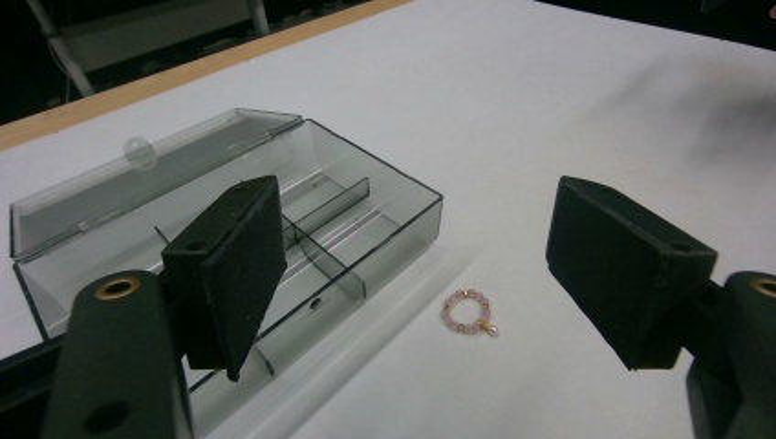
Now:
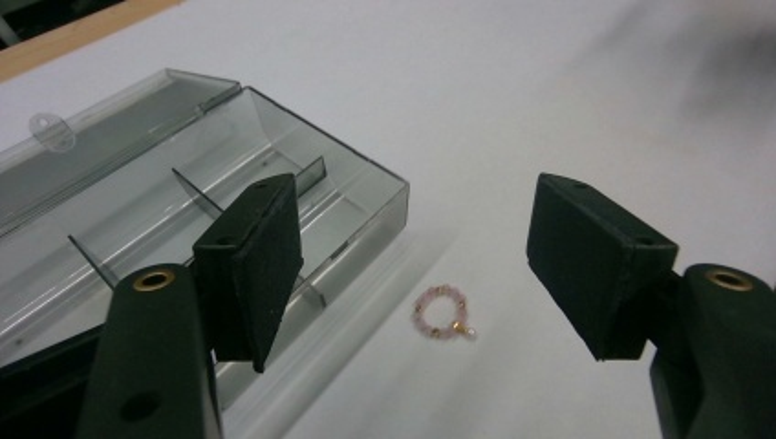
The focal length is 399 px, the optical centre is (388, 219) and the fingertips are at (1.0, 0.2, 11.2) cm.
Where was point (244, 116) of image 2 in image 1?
[302, 144]
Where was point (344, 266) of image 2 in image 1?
[379, 268]
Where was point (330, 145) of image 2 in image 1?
[376, 166]
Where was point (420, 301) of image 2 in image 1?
[448, 301]
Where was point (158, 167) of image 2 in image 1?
[229, 179]
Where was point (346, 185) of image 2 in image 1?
[386, 203]
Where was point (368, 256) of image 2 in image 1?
[402, 263]
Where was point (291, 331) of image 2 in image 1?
[331, 321]
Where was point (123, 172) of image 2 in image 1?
[203, 180]
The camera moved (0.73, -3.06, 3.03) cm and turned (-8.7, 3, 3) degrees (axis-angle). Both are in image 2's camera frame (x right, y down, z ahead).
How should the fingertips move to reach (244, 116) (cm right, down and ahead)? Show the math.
In image 1: (302, 144)
Lens distortion: small
Without the rotation = (302, 144) rotated by (8.7, -3, -3) degrees = (270, 83)
Parallax in y = 83 − 116 = -33 px
Pixels from centre = 83 − 219 = -136 px
Depth = (focal length × move down − pixels from centre × move ahead) / parallax = (399 × (-3.06) − (-136) × 3.03) / (-33) = (-1220.94 − (-412.08)) / (-33) = -808.86 / (-33) = 24.5 cm
Right of the camera = (x − centre x) × depth / focal length = (244 − 388) × 24.5 / 399 = -8.8 cm
Down from the camera = (y − centre y) × depth / focal length = (116 − 219) × 24.5 / 399 = -6.3 cm
Offset = (right, down, depth) − fingertips = (-8.8, -6.3, 24.5) − (1.0, 0.2, 11.2) = (-9.8, -6.5, 13.3) cm
Is that point where the fingertips would close? no
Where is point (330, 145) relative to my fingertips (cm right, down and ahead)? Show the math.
In image 1: (376, 166)
Lens distortion: small
Without the rotation = (376, 166) rotated by (8.7, -3, -3) degrees = (350, 104)
Parallax in y = 104 − 145 = -41 px
Pixels from centre = 104 − 219 = -115 px
Depth = (focal length × move down − pixels from centre × move ahead) / parallax = (399 × (-3.06) − (-115) × 3.03) / (-41) = (-1220.94 − (-348.45)) / (-41) = -872.49 / (-41) = 21.3 cm
Right of the camera = (x − centre x) × depth / focal length = (330 − 388) × 21.3 / 399 = -3.1 cm
Down from the camera = (y − centre y) × depth / focal length = (145 − 219) × 21.3 / 399 = -4.0 cm
Offset = (right, down, depth) − fingertips = (-3.1, -4.0, 21.3) − (1.0, 0.2, 11.2) = (-4.1, -4.2, 10.1) cm
Is that point where the fingertips would close? no
